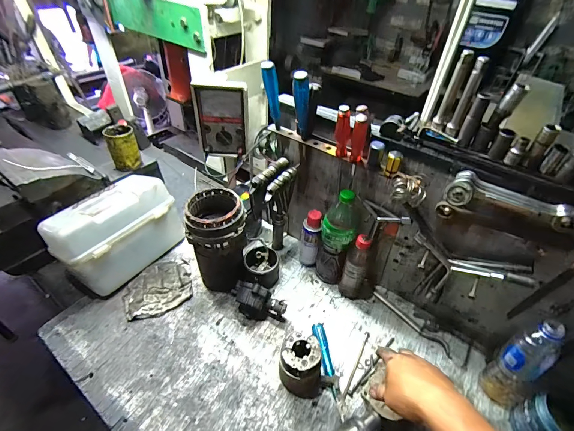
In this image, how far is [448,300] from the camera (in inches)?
26.22

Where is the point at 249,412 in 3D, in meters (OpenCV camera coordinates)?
(-0.071, 0.368, 0.560)

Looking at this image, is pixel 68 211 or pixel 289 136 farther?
pixel 68 211

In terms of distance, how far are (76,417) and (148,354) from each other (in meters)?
1.017

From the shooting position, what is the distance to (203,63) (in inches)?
39.32

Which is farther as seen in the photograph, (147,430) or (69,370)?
(69,370)

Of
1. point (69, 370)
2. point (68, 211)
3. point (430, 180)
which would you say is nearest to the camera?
point (430, 180)

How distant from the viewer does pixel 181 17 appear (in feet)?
3.046

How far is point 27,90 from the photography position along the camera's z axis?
114.3 centimetres

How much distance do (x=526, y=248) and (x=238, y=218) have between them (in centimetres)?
51.7

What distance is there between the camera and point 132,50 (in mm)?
1449

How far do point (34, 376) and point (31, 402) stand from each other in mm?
102

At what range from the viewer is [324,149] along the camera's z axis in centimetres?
59.4

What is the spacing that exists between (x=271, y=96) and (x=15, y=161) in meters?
0.594

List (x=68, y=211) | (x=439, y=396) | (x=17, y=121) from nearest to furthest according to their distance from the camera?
(x=439, y=396) → (x=68, y=211) → (x=17, y=121)

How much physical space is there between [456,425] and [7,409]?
1.706 metres

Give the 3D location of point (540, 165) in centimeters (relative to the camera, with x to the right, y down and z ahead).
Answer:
(35.6, -7.1, 42.1)

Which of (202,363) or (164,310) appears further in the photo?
(164,310)

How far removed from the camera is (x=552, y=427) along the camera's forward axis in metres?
0.478

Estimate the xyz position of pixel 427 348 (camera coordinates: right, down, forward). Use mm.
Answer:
(314, 295, 665)

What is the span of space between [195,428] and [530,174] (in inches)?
27.11

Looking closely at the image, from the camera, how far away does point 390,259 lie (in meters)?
0.696

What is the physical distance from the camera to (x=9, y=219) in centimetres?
69.2
